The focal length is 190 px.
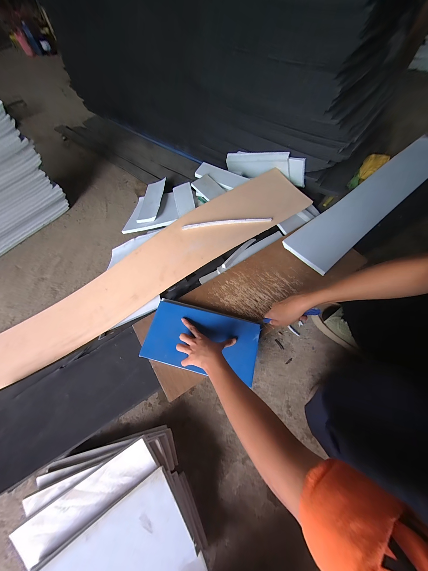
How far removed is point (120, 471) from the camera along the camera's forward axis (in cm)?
39.5

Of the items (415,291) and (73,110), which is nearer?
(415,291)

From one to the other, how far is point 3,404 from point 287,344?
2.460 feet

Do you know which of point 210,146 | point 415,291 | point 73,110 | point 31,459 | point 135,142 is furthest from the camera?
point 73,110

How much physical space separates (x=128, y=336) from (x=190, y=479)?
1.194 feet

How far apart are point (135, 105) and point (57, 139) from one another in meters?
0.633

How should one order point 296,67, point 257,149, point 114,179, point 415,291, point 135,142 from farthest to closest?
point 135,142 > point 114,179 > point 257,149 > point 296,67 > point 415,291

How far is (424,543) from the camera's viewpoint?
121 millimetres

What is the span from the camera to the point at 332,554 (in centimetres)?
13.6

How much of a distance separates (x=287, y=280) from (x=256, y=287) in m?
0.096

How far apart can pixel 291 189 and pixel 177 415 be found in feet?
2.519

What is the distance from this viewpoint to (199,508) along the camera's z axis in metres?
0.415

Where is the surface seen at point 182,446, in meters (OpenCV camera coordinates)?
(-0.074, 0.388, 0.465)

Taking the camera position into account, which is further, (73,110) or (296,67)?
(73,110)

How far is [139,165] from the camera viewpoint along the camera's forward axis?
97.9 centimetres

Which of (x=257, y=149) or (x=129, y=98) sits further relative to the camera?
(x=129, y=98)

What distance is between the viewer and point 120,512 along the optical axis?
13.66 inches

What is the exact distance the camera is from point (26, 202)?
760 millimetres

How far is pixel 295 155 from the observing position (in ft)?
2.136

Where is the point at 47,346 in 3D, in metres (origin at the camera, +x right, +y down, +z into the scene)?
(-0.485, 0.180, 0.565)

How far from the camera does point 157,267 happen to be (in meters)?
0.594

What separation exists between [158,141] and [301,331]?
1171 millimetres

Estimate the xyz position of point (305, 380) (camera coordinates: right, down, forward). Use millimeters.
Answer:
(254, 260, 527)
